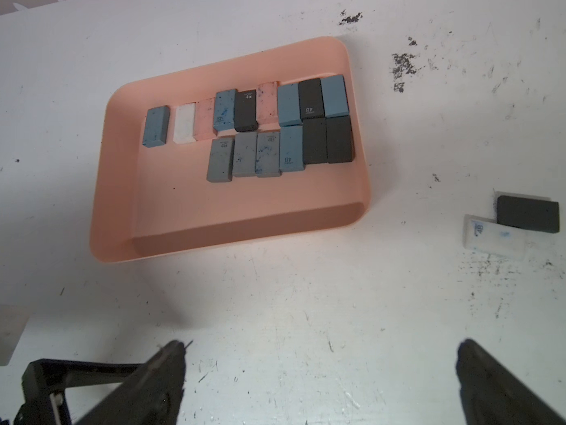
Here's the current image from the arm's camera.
Which appears later when sweeping across the photo from right to left, the pink eraser seen at column 267, row 89 or the black eraser seen at column 525, row 213?
The pink eraser
Which of the black eraser seen at column 525, row 213 or the pink eraser seen at column 267, row 89 leaves more empty space between itself and the bottom of the image?
The pink eraser
Suppose a toss meant for the black eraser seen at column 525, row 213 hit the pink eraser seen at column 267, row 89 instead. Did it go wide to the right or left of the target, as seen by the camera?
Left
Tearing strips off a print of this image starting at its bottom, which of the pink eraser seen at column 267, row 89 or the white eraser seen at column 496, row 239 is torn away first?
The white eraser
